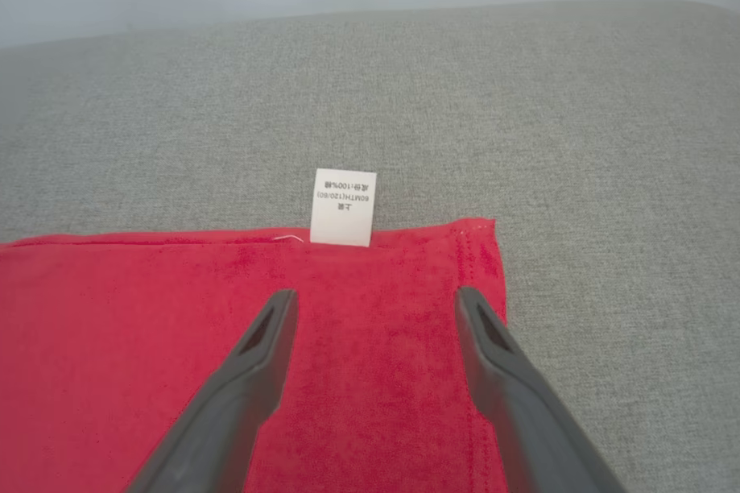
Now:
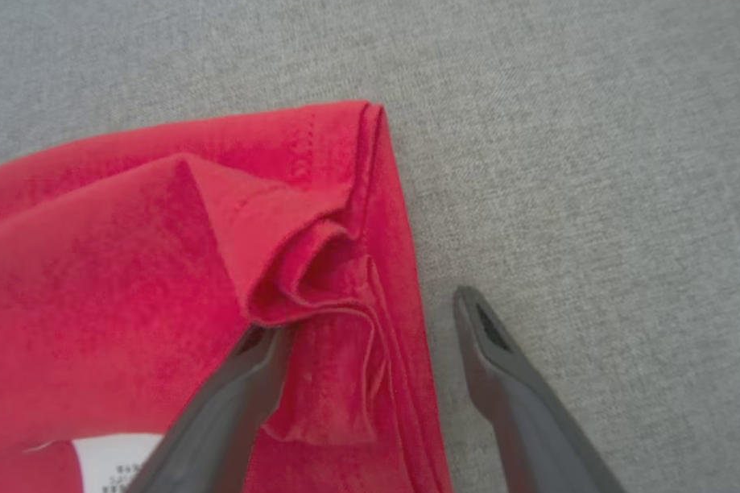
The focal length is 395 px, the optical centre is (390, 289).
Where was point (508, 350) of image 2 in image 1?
on the gripper
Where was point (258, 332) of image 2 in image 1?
on the gripper
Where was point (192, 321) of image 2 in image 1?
out of view
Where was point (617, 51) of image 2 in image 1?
out of view
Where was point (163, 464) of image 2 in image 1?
on the gripper
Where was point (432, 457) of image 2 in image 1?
out of view
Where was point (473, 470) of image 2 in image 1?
out of view
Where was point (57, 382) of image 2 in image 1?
out of view
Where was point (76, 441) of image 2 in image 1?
out of view
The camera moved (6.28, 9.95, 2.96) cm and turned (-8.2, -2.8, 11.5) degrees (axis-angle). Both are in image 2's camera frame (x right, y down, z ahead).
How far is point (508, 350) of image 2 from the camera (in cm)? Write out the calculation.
In image 1: it moves with the camera, so can't triangulate
Estimated depth ≈ 8.5 cm
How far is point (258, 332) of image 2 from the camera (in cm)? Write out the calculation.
In image 1: it moves with the camera, so can't triangulate
Estimated depth ≈ 9.2 cm
